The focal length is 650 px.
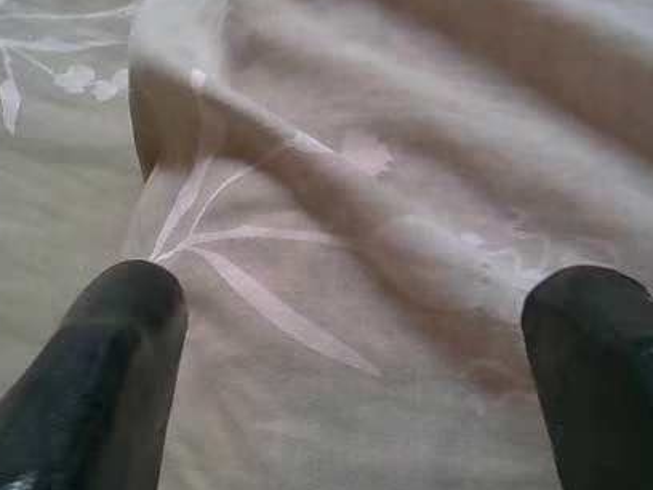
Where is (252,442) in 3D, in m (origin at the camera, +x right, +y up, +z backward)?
(-0.017, -0.046, -0.148)

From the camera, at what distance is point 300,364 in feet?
0.50

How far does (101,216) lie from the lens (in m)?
0.25

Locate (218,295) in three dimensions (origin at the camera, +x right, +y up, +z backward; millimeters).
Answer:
(-28, -13, -163)

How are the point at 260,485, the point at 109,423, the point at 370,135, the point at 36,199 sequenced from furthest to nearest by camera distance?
the point at 36,199 > the point at 370,135 > the point at 260,485 > the point at 109,423

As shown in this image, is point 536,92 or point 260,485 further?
point 536,92

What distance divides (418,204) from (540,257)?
3.2 cm

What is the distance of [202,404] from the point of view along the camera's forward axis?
15.5 centimetres

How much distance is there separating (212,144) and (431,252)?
71 mm

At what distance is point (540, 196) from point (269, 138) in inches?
2.78

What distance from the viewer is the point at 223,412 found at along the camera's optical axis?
0.15 metres

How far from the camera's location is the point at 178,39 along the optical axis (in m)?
0.20

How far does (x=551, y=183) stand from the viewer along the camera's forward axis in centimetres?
16.3

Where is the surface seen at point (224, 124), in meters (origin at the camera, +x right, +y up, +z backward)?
(-0.028, 0.033, -0.178)

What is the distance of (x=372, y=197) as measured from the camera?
6.24 inches

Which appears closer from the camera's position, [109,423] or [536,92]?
[109,423]

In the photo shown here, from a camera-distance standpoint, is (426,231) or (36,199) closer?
(426,231)

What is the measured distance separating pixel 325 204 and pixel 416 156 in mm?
26

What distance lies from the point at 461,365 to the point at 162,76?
4.89 inches

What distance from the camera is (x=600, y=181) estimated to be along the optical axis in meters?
0.16

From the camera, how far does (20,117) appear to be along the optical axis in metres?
0.26

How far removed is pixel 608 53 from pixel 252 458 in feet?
0.45

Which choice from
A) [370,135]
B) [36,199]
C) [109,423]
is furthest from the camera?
[36,199]
